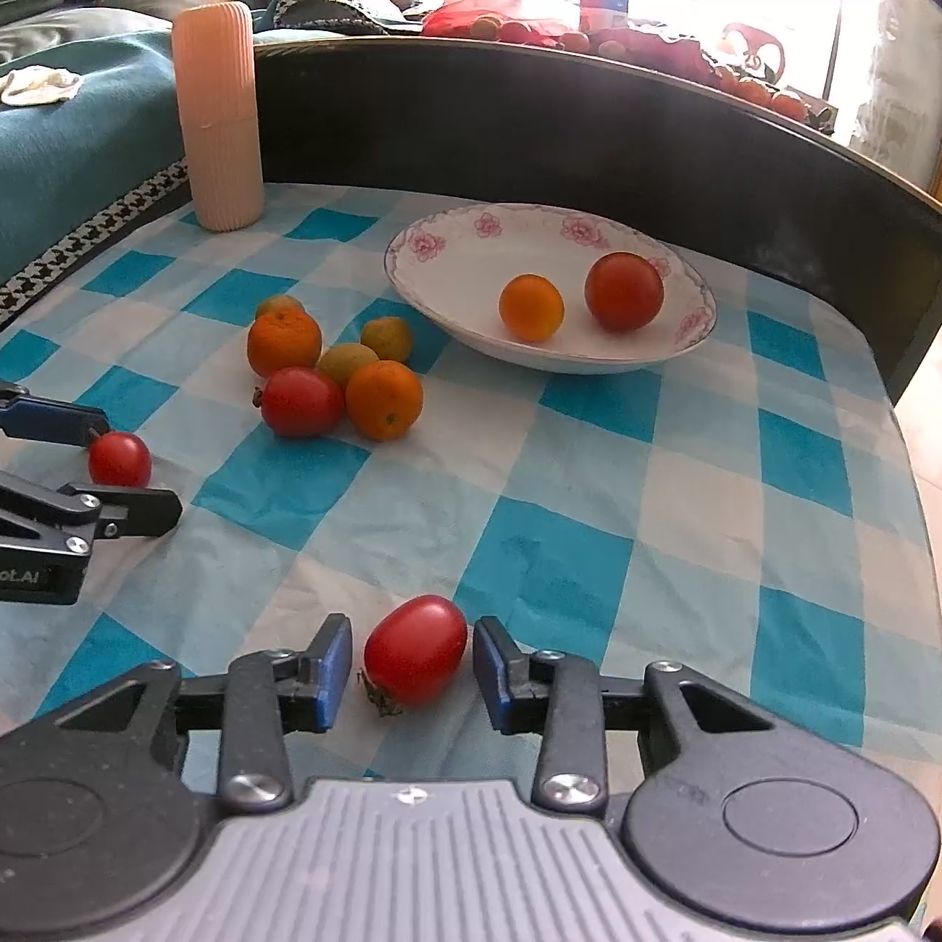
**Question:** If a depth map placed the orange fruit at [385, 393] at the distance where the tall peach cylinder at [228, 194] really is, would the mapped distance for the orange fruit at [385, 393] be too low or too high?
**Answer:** too high

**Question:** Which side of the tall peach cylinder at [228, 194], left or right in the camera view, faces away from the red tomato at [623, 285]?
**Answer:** left

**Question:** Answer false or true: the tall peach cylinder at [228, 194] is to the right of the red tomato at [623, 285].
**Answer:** false

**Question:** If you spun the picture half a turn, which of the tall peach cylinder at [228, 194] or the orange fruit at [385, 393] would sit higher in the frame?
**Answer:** the orange fruit

